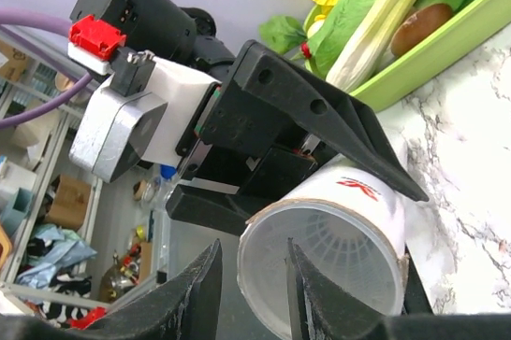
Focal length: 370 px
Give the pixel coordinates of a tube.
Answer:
<365, 210>
